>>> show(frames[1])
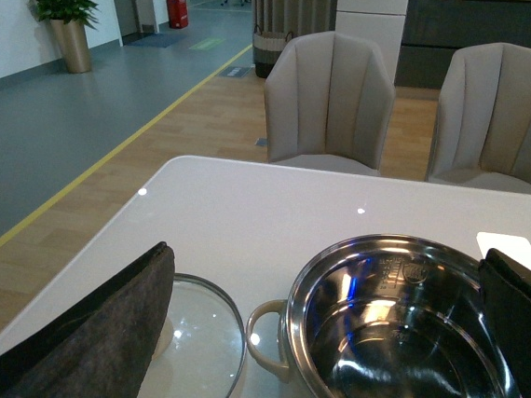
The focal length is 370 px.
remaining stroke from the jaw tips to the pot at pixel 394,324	21 centimeters
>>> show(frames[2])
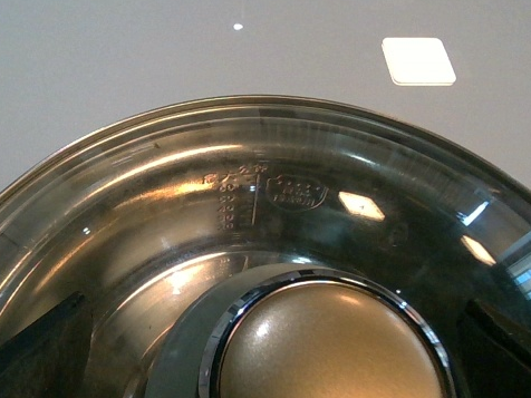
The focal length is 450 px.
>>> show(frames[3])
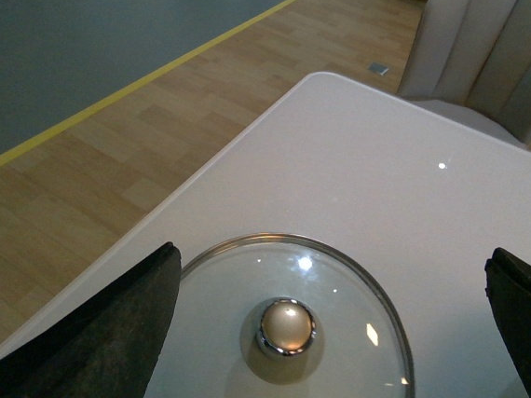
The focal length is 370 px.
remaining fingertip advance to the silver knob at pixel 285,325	11 centimeters
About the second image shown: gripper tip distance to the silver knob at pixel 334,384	3 centimeters
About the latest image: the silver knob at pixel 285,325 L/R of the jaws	Left
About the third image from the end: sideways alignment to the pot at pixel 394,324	11 centimeters right
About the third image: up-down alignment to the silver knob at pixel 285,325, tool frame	17 centimeters down
